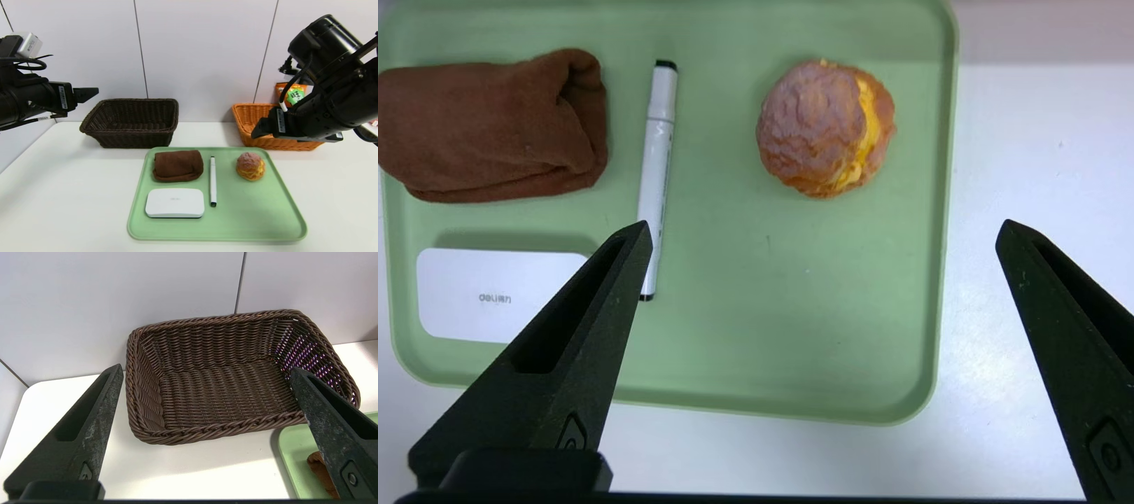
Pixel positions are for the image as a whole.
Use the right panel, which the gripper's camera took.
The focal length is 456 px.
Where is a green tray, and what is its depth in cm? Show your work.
Position in the image: (821, 337)
Endpoints: (384, 213), (948, 213)
Size in pixels = 948 - 384 = 564 px
Physical size ~ 38.8 cm
Distance = focal length * physical size / size in pixels = 456 * 38.8 / 564 = 31.4 cm
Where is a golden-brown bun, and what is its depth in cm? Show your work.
Position in the image: (826, 127)
Endpoints: (798, 191), (850, 66)
Size in pixels = sqrt((850 - 798)**2 + (191 - 66)**2) = 135 px
Physical size ~ 7.0 cm
Distance = focal length * physical size / size in pixels = 456 * 7.0 / 135 = 23.6 cm
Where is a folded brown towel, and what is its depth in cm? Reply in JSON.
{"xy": [486, 126], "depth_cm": 24.0}
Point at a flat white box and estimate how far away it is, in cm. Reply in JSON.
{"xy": [492, 294], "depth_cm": 28.6}
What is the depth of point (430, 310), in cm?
29.9
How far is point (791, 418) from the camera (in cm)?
29.9
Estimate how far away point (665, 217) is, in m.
0.30
